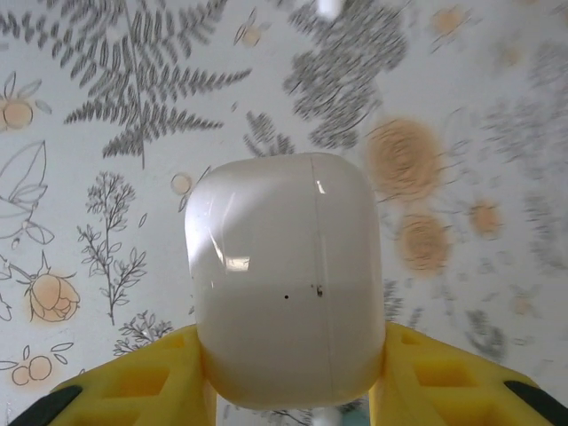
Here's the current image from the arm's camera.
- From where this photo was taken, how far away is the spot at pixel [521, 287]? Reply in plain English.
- Depth: 17.9cm.
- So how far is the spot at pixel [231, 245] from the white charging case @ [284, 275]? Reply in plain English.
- About 1.3cm, straight-line.
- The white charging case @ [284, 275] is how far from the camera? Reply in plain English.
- 7.3cm, roughly.
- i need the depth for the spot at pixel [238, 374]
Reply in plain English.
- Somewhere near 7.5cm.
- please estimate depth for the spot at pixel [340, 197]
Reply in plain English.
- Somewhere near 7.5cm.
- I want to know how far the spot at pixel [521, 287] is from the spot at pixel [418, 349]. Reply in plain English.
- Straight line: 14.0cm.
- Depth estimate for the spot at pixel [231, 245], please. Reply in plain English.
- Looks like 7.3cm.
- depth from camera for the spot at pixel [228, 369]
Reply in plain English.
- Its depth is about 7.5cm.
